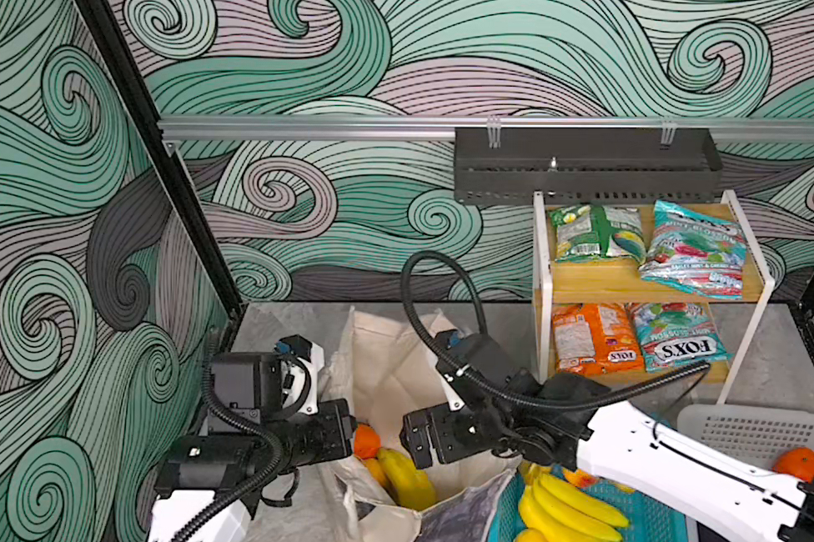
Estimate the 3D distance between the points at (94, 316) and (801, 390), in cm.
115.6
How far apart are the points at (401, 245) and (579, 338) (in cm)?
43.4
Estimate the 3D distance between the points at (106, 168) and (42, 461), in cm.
42.1
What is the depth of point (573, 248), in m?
0.778
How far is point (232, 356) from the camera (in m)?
0.566
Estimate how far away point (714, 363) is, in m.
0.920
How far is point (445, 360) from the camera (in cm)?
57.5
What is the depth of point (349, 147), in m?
1.024
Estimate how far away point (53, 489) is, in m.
0.779
